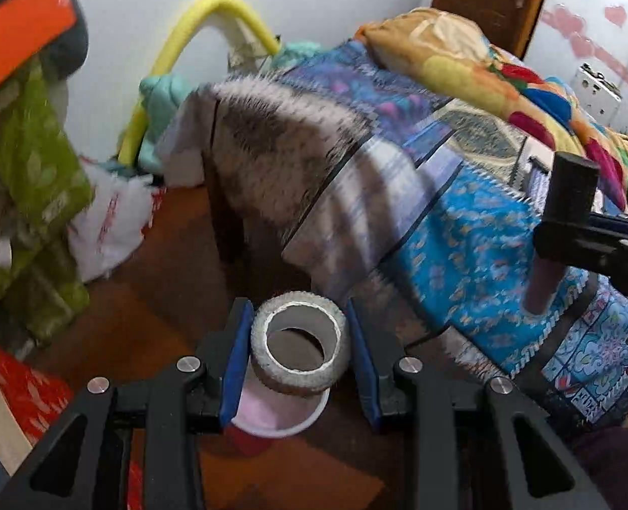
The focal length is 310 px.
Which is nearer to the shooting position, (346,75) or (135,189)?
(346,75)

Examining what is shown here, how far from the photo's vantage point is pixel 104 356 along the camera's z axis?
59.4 centimetres

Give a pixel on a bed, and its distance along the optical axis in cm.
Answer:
[474,206], 34.7 cm

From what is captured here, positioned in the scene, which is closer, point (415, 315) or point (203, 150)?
point (415, 315)

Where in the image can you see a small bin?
(293, 422)

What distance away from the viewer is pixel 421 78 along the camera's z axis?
609 mm

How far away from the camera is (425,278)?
35.1 centimetres

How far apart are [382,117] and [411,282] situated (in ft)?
0.71

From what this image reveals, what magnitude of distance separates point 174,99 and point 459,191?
2.516ft

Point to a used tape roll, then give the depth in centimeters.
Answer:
(299, 347), 12.3 centimeters

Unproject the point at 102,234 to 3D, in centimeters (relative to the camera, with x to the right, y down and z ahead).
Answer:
(-54.0, -4.1, 65.6)

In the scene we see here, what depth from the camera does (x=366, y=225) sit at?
0.36m

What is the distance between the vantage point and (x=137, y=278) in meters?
0.73

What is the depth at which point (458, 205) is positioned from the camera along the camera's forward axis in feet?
1.13

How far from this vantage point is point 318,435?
58.4cm

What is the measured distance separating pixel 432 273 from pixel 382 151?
156 millimetres

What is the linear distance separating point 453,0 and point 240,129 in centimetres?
294.5

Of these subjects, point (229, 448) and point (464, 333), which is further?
point (229, 448)

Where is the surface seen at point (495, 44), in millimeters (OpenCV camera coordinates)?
(1687, -1838, 1945)

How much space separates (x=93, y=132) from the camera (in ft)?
2.43
